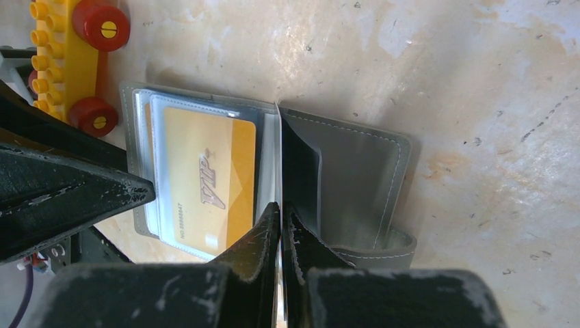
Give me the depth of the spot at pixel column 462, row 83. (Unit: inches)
4.2

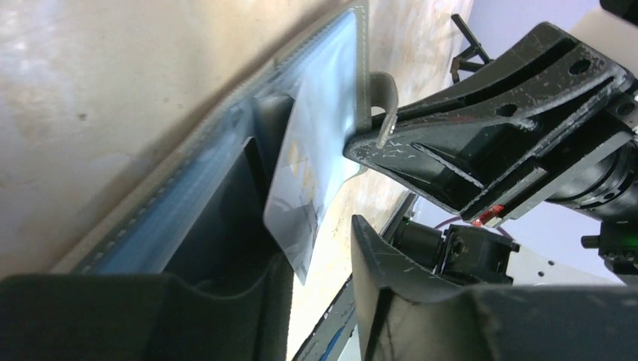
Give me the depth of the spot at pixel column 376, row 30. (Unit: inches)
7.3

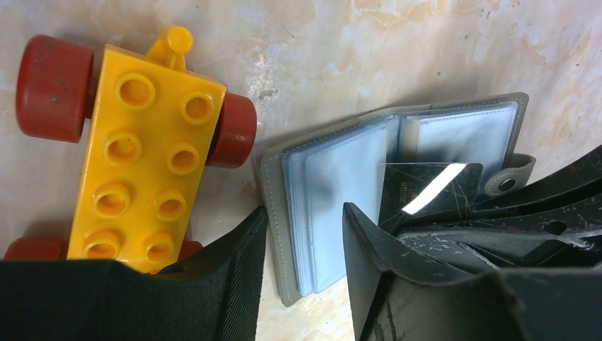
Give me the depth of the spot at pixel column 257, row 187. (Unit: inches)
5.7

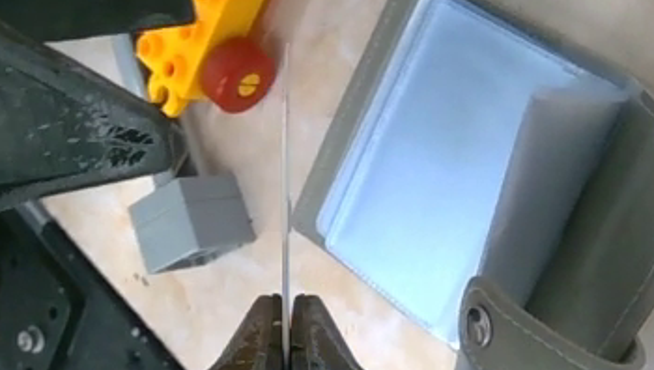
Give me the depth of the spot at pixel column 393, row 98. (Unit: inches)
10.5

